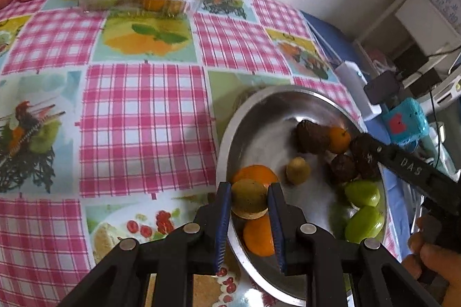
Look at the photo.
Q1. For my lab report, what is the width of the small tan round fruit located at (297, 170)?
A: 0.007 m
B: 0.025 m
C: 0.013 m
A1. B

